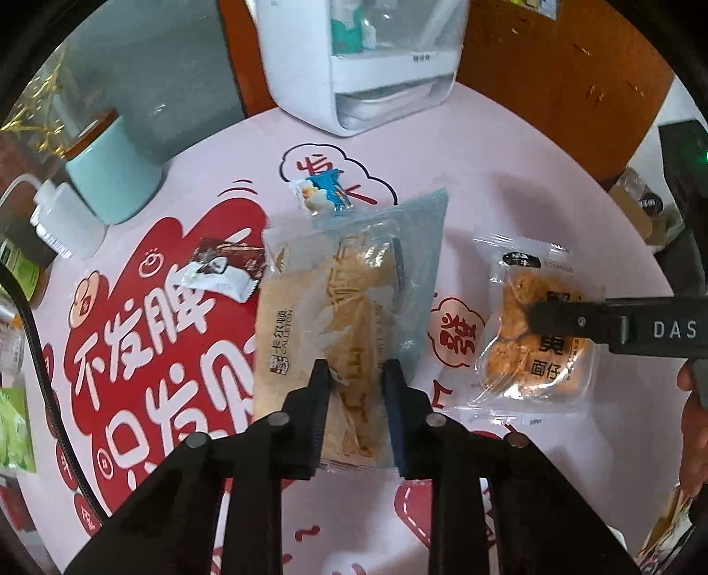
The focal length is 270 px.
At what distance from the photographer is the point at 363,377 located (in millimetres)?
117

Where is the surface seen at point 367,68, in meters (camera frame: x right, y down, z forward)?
(0.015, -0.225, 0.194)

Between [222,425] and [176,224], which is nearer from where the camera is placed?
[222,425]

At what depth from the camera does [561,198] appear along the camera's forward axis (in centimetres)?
25.6

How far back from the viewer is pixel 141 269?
21.8 cm

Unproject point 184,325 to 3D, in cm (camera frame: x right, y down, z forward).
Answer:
(-13.8, 2.1, 19.4)

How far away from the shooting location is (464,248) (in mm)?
221

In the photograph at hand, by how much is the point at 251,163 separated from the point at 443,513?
33.6 cm

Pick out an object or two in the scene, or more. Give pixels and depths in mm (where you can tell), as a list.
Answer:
- small blue candy packet (321, 197): 221 mm
- bread packet (345, 301): 125 mm
- teal cup (115, 173)
- white storage box (367, 67): 193 mm
- white bottle (67, 221)

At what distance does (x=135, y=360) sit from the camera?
0.180 metres

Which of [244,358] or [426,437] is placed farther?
[244,358]

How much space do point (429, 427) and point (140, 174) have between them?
37.2 centimetres

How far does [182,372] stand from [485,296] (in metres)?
0.248

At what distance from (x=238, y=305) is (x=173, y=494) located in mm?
167

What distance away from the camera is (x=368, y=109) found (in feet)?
0.845

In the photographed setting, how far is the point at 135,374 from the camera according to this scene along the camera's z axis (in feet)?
0.575

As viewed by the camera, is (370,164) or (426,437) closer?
(426,437)

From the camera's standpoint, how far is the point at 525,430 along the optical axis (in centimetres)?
15.8
